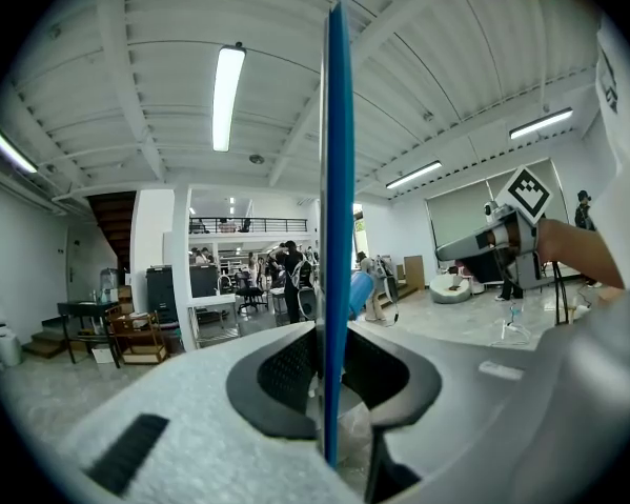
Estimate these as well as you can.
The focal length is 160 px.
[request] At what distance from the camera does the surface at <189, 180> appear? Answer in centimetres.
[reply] Its depth is about 213.6 cm.
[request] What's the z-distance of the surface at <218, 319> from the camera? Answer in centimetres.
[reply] Roughly 258.2 cm from the viewpoint.
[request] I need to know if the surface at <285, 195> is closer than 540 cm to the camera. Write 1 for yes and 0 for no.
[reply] 1
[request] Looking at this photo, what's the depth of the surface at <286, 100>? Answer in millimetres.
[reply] The depth is 1289 mm.
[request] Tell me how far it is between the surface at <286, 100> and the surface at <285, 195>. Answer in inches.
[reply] The distance is about 76.0 in.
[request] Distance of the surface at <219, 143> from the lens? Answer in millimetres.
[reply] Roughly 1412 mm from the viewpoint.
